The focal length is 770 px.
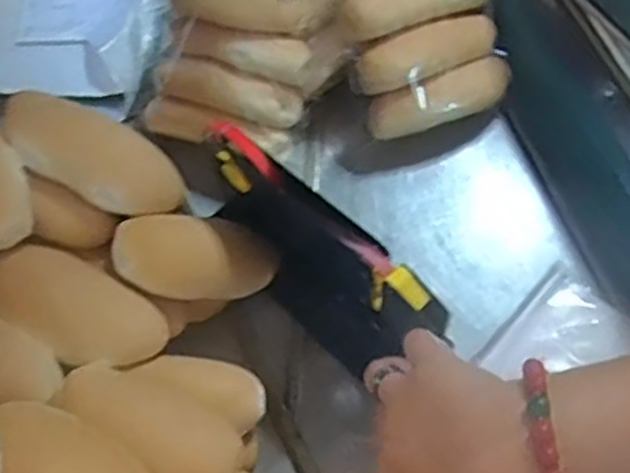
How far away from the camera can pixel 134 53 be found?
695mm

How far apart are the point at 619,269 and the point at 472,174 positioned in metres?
0.14

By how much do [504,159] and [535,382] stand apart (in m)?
0.34

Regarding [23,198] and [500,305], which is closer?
[23,198]

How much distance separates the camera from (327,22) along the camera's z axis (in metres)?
0.62

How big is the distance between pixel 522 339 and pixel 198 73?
12.64 inches

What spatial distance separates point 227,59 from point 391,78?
0.418 feet

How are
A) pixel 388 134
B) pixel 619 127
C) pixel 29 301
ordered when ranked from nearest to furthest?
pixel 29 301 → pixel 619 127 → pixel 388 134

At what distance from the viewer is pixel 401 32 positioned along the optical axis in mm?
588

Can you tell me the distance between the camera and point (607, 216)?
22.72 inches

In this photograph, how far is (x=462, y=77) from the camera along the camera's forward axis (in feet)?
2.02

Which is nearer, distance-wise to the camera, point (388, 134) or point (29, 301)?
point (29, 301)

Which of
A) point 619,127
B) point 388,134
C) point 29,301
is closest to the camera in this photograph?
point 29,301

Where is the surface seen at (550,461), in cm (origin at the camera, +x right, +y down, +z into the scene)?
(9.3, 8.9, 30.4)

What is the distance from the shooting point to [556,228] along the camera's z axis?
0.62m

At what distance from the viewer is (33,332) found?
49.6cm

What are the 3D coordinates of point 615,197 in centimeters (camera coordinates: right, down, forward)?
(22.4, -2.9, 56.7)

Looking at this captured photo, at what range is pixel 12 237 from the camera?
50.6 centimetres

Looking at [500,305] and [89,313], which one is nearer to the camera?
[89,313]

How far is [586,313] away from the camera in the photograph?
1.832 ft

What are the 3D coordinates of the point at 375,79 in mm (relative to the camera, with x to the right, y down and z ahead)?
(47, -123, 608)

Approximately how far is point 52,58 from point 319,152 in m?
0.25

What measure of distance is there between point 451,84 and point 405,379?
30.5cm
